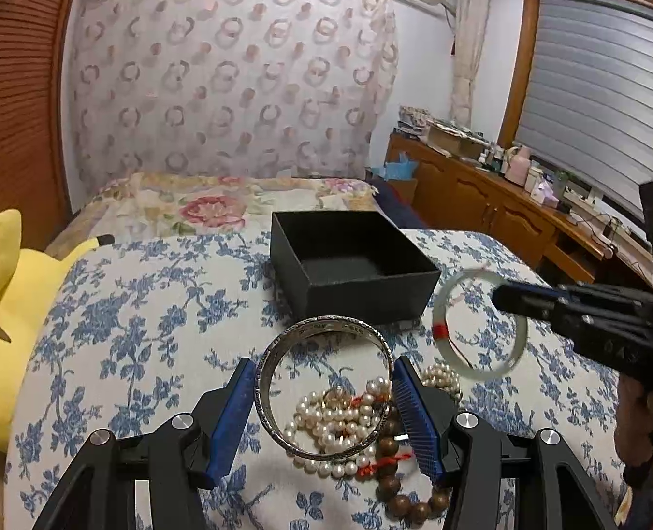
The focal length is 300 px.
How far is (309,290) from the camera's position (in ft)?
0.699

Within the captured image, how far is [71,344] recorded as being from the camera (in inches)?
7.19

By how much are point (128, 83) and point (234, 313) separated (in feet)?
6.679

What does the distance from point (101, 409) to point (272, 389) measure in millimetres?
132

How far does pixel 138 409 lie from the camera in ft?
0.519

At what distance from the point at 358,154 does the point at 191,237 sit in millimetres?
2061

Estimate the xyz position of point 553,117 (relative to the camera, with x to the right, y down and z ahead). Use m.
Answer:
(1.433, -0.979, 1.310)

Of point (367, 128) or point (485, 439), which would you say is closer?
point (485, 439)

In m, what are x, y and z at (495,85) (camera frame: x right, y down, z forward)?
(1.209, -1.332, 1.612)

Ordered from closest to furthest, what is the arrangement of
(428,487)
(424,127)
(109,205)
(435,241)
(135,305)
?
(428,487) → (135,305) → (435,241) → (109,205) → (424,127)

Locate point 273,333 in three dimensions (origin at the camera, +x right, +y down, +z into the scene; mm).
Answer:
(-45, 57, 244)

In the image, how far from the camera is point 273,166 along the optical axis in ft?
6.789

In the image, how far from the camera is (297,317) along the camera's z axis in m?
0.246

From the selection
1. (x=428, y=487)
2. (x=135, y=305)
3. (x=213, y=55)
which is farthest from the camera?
(x=213, y=55)

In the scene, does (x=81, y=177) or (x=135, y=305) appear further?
(x=81, y=177)

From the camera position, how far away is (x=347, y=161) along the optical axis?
7.225ft

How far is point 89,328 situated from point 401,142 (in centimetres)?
228.0

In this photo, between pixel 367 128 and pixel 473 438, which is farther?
pixel 367 128

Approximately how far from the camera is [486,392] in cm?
21.6

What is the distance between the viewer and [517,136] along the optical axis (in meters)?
1.608

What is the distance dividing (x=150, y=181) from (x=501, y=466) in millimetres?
1423

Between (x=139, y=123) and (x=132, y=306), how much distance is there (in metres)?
1.938

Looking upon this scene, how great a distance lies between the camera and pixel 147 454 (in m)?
0.060
